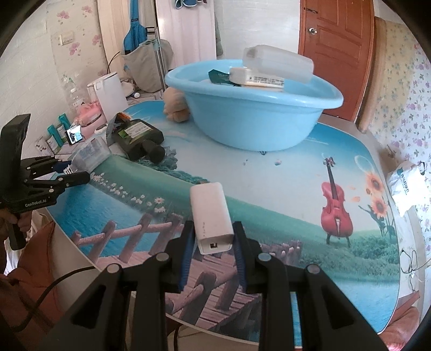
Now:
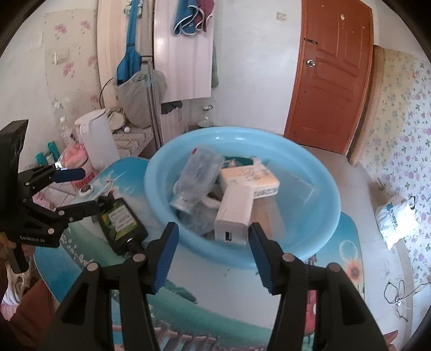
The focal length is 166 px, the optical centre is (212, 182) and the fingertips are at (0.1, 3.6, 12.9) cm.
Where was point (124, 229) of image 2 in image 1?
[140, 134]
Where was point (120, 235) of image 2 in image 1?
[136, 138]
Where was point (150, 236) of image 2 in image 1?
[166, 142]
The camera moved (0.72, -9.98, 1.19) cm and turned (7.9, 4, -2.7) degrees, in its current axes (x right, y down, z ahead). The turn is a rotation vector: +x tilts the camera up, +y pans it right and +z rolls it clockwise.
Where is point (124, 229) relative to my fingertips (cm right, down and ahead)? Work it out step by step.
Same point in image 1: (140, 134)
Lens distortion: too large to triangulate
Estimated depth ≈ 18.6 cm
Right of the camera ≈ -11.4 cm
Down from the camera ≈ 6.0 cm
Offset = (right, down, depth) - fingertips = (-11.4, 6.0, 18.6) - (0.1, 3.6, 12.9) = (-11.5, 2.4, 5.7) cm
Between the fingers? no
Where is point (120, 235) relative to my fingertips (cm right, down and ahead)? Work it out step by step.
Same point in image 1: (136, 138)
Lens distortion: too large to triangulate
Estimated depth ≈ 17.8 cm
Right of the camera ≈ -11.6 cm
Down from the camera ≈ 6.6 cm
Offset = (right, down, depth) - fingertips = (-11.6, 6.6, 17.8) - (0.1, 3.6, 12.9) = (-11.7, 3.0, 4.9) cm
Between the fingers? no
